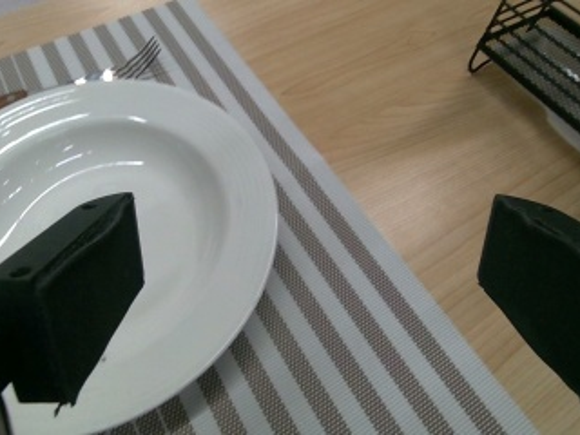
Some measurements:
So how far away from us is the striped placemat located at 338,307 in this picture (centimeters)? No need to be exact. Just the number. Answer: 23
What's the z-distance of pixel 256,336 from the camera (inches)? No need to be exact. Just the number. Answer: 9
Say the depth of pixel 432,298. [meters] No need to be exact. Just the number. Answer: 0.23
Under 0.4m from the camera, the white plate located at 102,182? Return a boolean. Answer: True
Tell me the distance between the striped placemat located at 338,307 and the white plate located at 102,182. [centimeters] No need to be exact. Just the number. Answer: 17
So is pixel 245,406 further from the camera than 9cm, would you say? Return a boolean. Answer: True
